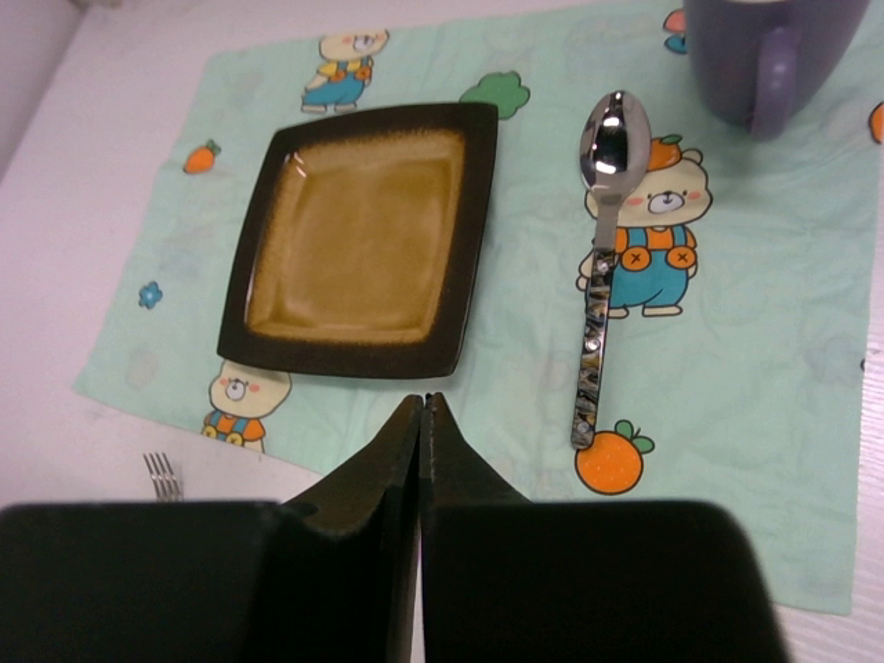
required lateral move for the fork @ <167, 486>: left
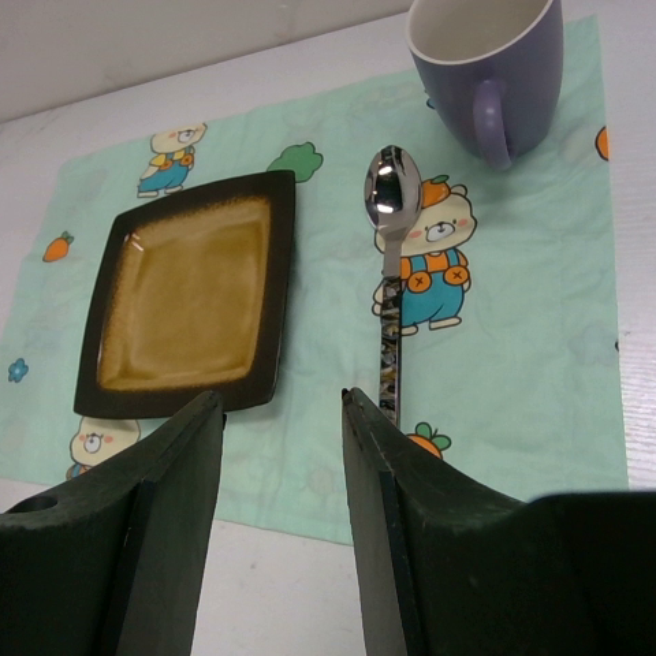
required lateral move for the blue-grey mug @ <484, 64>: right
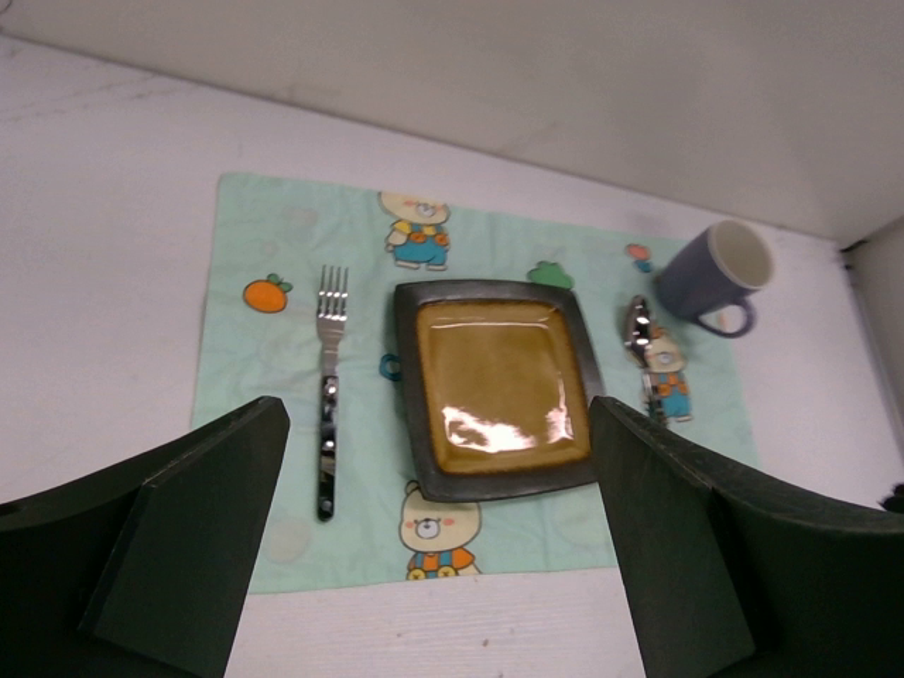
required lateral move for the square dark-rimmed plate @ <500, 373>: right
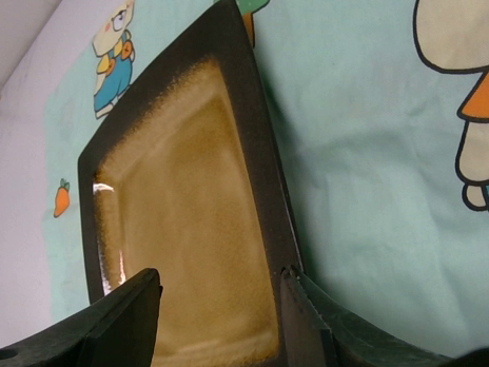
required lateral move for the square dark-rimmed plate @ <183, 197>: left
